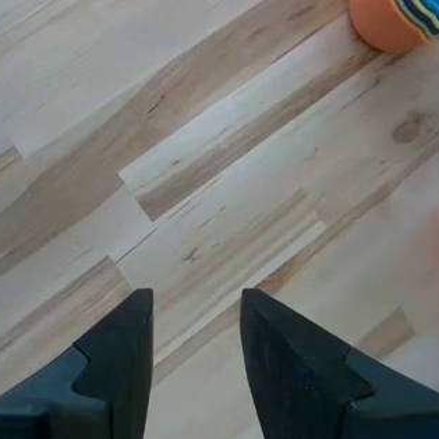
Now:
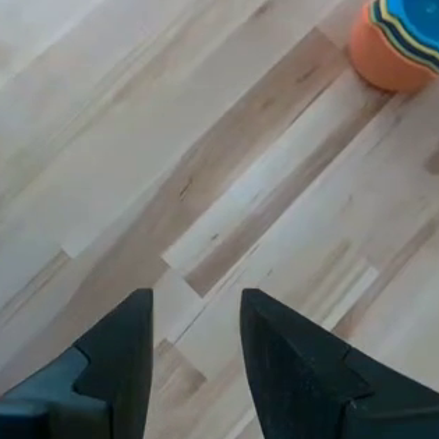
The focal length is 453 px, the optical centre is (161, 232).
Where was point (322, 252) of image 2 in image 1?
[277, 198]
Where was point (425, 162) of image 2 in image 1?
[393, 129]
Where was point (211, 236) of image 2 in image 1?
[172, 161]
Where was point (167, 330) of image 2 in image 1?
[111, 249]
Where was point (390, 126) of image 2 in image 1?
[370, 85]
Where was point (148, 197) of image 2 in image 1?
[114, 107]
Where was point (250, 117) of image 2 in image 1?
[235, 45]
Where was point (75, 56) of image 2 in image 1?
out of view
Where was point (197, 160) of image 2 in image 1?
[172, 79]
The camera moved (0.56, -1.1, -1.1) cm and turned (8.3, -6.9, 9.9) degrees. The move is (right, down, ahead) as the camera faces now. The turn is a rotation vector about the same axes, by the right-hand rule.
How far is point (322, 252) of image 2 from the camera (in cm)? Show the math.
In image 1: (277, 198)
Lens distortion: small
With the camera's turn undone = (277, 198) rotated by (-8.3, 6.9, -9.9) degrees = (334, 238)
Disparity in y = 238 - 252 = -14 px
Pixels from centre = 238 - 232 = 6 px
Depth = (focal length * move down - pixels from centre * move ahead) / disparity = (453 * (-1.1) - 6 * (-1.1)) / (-14) = (-498.3 - (-6.6)) / (-14) = -491.7 / (-14) = 35.1 cm
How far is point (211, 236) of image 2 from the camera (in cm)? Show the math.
In image 1: (172, 161)
Lens distortion: small
With the camera's turn undone = (172, 161) rotated by (-8.3, 6.9, -9.9) degrees = (220, 221)
Disparity in y = 221 - 236 = -15 px
Pixels from centre = 221 - 232 = -11 px
Depth = (focal length * move down - pixels from centre * move ahead) / disparity = (453 * (-1.1) - (-11) * (-1.1)) / (-15) = (-498.3 - 12.1) / (-15) = -510.4 / (-15) = 34.0 cm
